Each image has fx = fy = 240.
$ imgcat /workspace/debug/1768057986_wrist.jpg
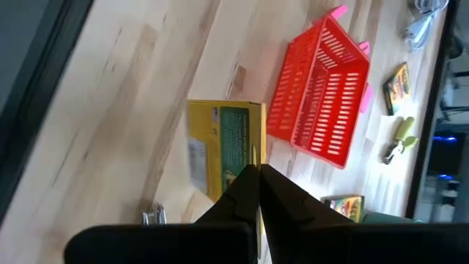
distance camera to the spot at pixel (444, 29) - 633mm
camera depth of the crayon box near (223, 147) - 139mm
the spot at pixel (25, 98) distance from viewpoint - 161mm
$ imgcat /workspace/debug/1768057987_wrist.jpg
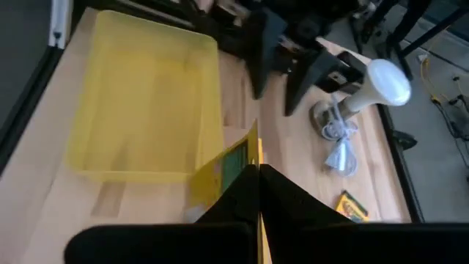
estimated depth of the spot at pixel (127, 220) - 307mm
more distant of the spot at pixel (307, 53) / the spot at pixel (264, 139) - the spot at pixel (264, 139)
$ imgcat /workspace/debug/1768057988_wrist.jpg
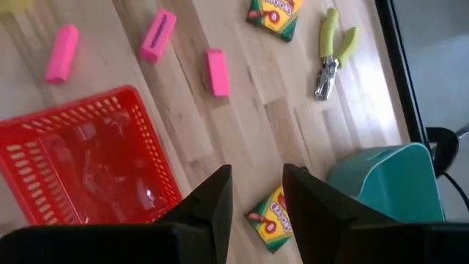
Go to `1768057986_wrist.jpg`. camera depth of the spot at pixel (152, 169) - 217mm
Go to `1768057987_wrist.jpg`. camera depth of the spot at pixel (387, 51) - 3166mm
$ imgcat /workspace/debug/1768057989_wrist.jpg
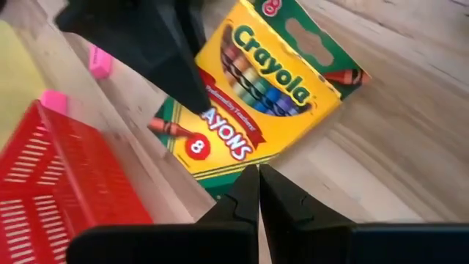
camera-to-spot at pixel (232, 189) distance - 79mm
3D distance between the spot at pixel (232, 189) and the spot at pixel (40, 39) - 421mm
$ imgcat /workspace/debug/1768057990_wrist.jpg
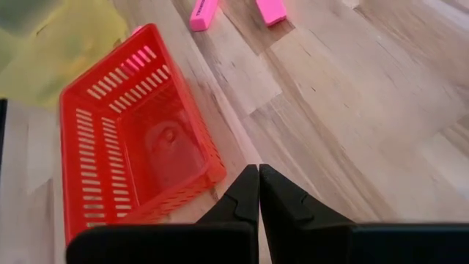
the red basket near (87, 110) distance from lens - 230mm
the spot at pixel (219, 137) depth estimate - 207mm
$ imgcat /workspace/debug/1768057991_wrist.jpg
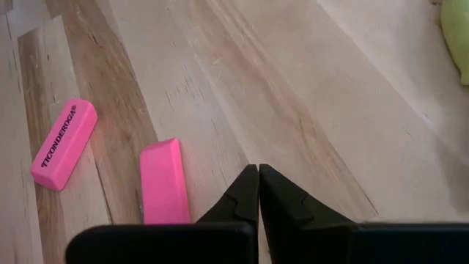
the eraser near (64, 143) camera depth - 148mm
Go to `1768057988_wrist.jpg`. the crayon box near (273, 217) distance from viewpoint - 333mm
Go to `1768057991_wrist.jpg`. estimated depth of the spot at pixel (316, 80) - 144mm
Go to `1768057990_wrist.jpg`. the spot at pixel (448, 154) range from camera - 141mm
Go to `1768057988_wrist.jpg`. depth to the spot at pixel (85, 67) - 248mm
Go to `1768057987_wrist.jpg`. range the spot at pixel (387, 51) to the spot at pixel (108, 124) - 3727mm
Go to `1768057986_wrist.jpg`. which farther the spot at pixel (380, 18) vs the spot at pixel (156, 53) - the spot at pixel (380, 18)
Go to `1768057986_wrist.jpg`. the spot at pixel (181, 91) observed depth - 226mm
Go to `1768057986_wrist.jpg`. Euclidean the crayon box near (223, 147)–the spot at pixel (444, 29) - 799mm
